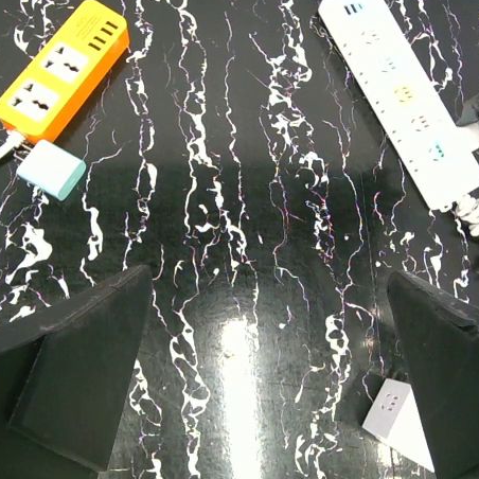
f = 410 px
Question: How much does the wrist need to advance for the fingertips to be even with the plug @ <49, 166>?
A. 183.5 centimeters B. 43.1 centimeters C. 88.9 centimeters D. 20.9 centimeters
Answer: D.

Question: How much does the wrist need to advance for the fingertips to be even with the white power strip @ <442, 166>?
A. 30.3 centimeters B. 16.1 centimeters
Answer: A.

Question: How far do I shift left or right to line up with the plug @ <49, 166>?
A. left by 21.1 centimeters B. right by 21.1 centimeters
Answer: A.

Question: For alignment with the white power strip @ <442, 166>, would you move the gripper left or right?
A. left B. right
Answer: B.

